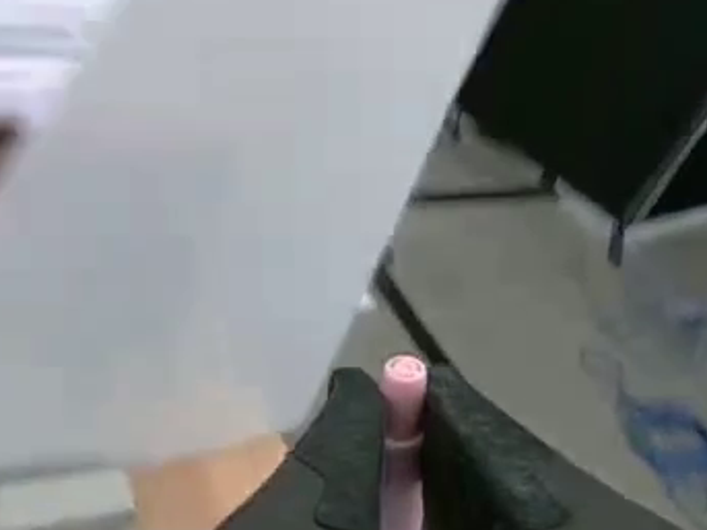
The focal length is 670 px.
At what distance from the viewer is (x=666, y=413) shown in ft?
6.29

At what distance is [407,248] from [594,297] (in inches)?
26.34

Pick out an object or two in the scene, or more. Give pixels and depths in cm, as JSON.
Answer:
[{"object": "pink pen", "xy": [402, 473], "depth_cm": 9.5}]

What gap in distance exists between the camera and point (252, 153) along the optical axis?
246 mm

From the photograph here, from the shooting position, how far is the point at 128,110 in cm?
20.7

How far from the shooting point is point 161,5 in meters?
0.19

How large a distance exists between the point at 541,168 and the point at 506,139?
197 millimetres

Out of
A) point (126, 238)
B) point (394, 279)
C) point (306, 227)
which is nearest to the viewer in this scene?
point (126, 238)

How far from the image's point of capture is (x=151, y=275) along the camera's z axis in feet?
0.86

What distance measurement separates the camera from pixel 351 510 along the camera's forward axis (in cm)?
6.1

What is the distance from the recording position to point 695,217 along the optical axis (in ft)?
9.75

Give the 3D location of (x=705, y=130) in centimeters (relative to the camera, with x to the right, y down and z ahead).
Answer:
(126.6, -48.1, 244.0)

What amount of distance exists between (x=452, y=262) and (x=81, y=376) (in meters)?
1.93

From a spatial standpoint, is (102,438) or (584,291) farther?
(584,291)

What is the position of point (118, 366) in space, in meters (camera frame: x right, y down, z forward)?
(-0.103, 0.044, 0.287)

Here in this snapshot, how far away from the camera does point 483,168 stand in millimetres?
2744

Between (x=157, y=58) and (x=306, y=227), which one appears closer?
(x=157, y=58)

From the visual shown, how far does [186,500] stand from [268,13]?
26.1 cm
